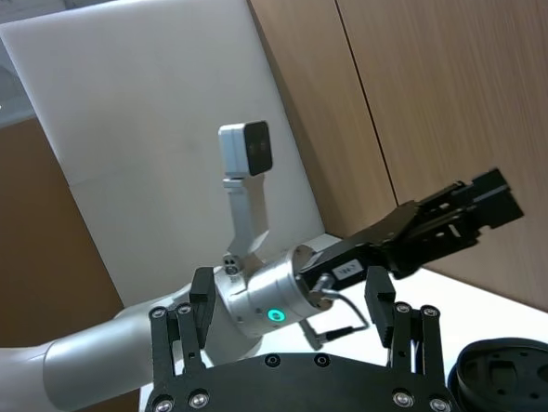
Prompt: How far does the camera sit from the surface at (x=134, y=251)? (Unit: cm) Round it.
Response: approximately 73 cm

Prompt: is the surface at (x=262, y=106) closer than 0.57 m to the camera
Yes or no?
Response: no

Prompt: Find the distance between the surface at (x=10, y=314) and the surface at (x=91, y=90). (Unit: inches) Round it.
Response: approximately 18 in

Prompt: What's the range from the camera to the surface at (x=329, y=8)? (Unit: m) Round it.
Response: approximately 0.54 m

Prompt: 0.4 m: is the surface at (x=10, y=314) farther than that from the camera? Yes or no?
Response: yes

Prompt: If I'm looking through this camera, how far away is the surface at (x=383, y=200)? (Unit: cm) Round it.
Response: approximately 62 cm

